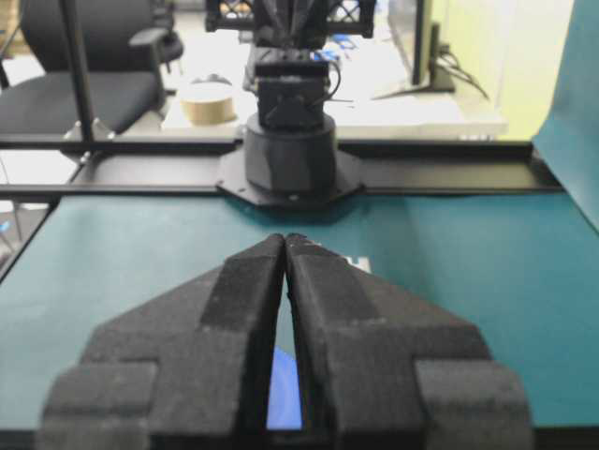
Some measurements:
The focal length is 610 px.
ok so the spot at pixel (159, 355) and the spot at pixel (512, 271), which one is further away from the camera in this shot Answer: The spot at pixel (512, 271)
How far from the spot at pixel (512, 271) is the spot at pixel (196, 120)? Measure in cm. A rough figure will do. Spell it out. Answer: Sixty-seven centimetres
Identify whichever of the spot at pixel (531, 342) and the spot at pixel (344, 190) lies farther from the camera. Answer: The spot at pixel (344, 190)
